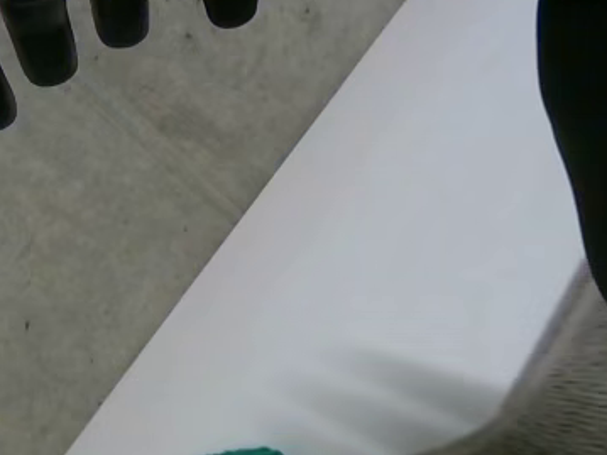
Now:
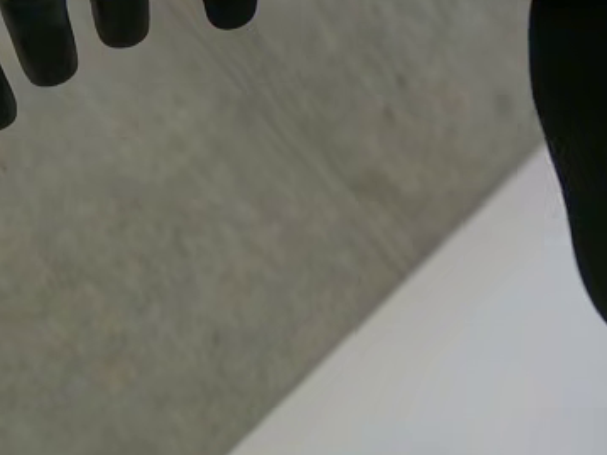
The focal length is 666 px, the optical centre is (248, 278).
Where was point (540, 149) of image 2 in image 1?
[357, 64]
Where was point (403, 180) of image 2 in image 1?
[217, 112]
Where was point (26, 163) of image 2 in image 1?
out of view
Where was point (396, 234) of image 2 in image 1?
[219, 174]
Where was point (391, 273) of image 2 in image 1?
[219, 218]
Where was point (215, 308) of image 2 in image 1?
[20, 289]
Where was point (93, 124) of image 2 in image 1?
out of view
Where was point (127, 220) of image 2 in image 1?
out of view
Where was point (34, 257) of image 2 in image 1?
out of view
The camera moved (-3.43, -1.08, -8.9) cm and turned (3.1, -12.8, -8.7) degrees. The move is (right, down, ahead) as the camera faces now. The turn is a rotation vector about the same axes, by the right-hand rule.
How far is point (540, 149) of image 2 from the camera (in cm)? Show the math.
Same point in image 1: (357, 64)
Lens distortion: small
With the camera's turn undone = (357, 64) rotated by (-3.1, 12.8, 8.7) degrees = (546, 121)
Disparity in y = 121 - 149 = -28 px
Pixels from centre = 121 - 278 = -157 px
Depth = (focal length · move down - pixels from centre · move ahead) / disparity = (666 · (-1.08) - (-157) · (-8.9)) / (-28) = (-719.28 - 1397.3) / (-28) = -2116.58 / (-28) = 75.6 cm
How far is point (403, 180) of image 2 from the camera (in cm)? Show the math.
Same point in image 1: (217, 112)
Lens distortion: small
With the camera's turn undone = (217, 112) rotated by (-3.1, 12.8, 8.7) degrees = (389, 156)
Disparity in y = 156 - 180 = -24 px
Pixels from centre = 156 - 278 = -122 px
Depth = (focal length · move down - pixels from centre · move ahead) / disparity = (666 · (-1.08) - (-122) · (-8.9)) / (-24) = (-719.28 - 1085.8) / (-24) = -1805.08 / (-24) = 75.2 cm
